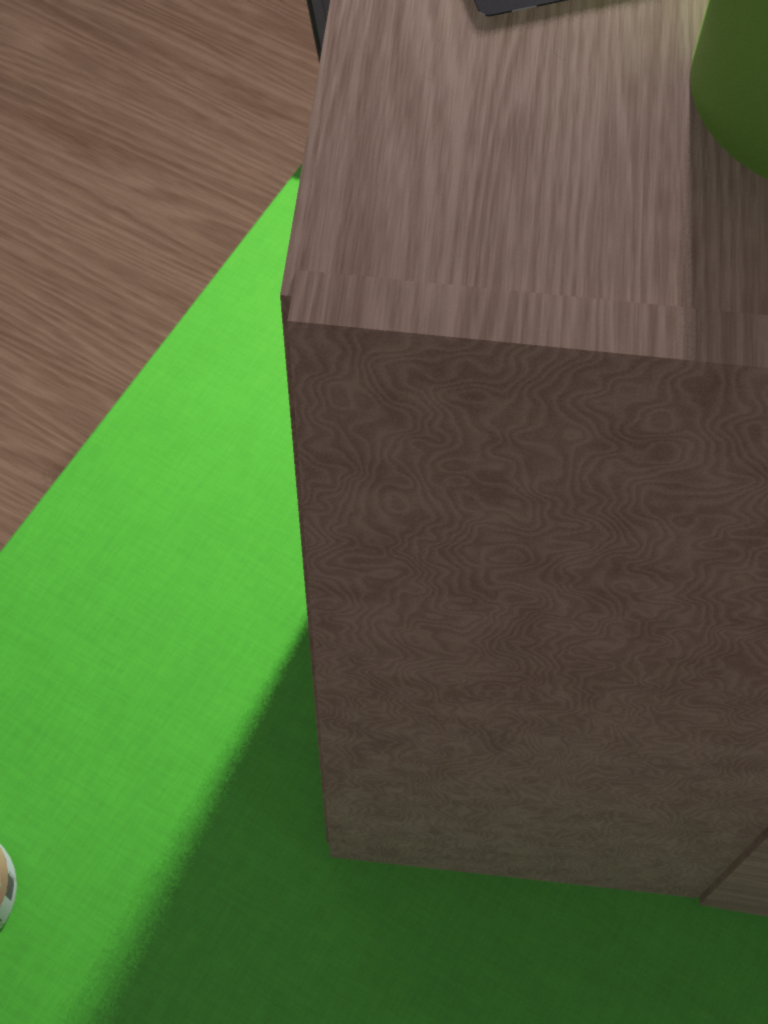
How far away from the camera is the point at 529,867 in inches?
36.87

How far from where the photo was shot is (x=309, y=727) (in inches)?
39.82

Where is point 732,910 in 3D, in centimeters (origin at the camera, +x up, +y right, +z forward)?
(-26.6, 23.2, 95.5)

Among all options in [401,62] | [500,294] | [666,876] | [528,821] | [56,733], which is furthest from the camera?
[56,733]

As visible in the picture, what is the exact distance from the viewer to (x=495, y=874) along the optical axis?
3.161ft

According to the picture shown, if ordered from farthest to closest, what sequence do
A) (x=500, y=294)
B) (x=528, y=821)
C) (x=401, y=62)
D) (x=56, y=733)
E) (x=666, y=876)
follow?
(x=56, y=733) → (x=666, y=876) → (x=528, y=821) → (x=401, y=62) → (x=500, y=294)

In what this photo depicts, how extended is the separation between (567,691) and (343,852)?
1.186ft

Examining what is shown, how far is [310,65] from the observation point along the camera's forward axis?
217.7 cm

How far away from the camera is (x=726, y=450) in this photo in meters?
0.443

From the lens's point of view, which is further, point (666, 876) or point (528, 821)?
point (666, 876)

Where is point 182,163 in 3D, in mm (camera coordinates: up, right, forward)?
(508, -294, 2087)

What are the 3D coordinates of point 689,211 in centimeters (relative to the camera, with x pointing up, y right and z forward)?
(8.9, 9.1, 42.6)

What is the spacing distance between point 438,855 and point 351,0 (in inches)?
24.13

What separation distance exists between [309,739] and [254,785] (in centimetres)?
5.0

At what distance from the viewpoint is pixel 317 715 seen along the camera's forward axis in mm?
737

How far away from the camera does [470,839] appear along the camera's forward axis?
88.9 cm

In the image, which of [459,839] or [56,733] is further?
[56,733]

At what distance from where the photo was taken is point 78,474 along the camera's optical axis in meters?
1.101

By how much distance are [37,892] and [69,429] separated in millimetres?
1010

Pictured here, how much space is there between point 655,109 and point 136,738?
2.233 ft

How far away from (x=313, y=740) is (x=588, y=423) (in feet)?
2.003

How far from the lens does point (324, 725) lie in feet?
2.370

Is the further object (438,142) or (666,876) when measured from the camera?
(666,876)
